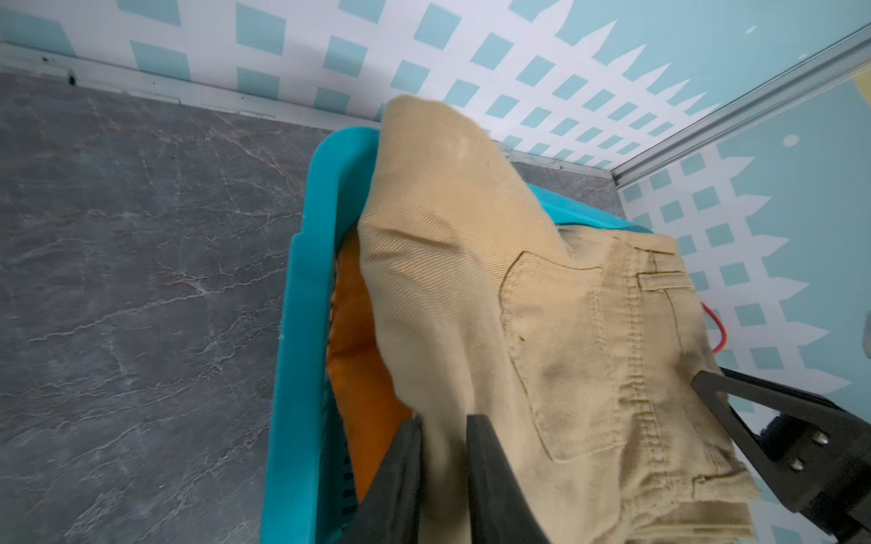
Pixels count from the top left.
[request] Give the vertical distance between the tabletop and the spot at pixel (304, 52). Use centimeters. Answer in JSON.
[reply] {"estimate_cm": 3.0}
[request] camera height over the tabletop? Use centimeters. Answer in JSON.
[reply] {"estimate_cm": 23.4}
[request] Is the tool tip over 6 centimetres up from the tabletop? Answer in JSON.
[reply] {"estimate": true}
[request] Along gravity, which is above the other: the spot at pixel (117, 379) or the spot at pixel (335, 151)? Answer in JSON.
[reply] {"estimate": "spot at pixel (335, 151)"}
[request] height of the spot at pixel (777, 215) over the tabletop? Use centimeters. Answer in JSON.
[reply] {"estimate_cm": 15.3}
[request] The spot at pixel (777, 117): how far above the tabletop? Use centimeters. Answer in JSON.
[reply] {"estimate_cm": 19.4}
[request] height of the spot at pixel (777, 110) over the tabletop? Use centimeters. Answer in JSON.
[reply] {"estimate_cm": 19.6}
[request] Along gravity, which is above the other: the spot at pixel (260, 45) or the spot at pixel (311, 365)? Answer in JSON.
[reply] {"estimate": "spot at pixel (311, 365)"}
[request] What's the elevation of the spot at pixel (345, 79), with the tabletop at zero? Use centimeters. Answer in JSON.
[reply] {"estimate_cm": 1.6}
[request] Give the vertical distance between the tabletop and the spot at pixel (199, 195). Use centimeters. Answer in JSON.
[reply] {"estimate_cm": 0.0}
